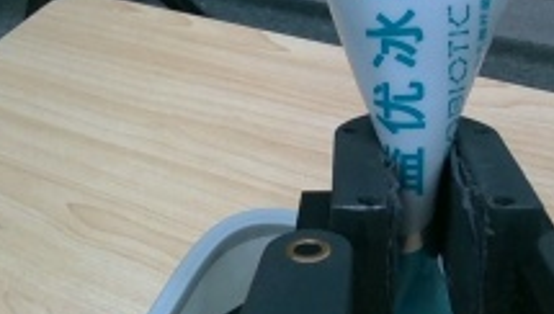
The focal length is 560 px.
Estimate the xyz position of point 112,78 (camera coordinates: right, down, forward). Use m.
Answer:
(-0.113, -0.055, 0.409)

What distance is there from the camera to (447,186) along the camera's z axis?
8.9cm

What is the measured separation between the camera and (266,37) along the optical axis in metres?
0.418

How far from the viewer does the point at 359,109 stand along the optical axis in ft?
1.165

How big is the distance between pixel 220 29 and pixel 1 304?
233 mm

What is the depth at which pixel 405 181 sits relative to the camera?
0.289 feet

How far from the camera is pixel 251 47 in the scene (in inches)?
16.19

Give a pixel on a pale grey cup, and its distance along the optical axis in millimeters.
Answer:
(207, 274), 170 millimeters

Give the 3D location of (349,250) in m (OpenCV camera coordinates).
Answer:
(0.009, 0.012, 0.071)

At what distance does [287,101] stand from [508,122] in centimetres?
14.2

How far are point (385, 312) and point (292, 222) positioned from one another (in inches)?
3.50

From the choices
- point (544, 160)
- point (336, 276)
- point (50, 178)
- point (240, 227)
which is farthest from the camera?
point (50, 178)

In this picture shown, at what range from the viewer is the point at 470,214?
7.8cm

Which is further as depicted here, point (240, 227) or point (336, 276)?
point (240, 227)

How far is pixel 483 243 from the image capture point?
74mm

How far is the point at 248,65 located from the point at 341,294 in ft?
1.133

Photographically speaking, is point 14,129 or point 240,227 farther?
point 14,129

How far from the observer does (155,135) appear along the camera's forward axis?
36.5 cm
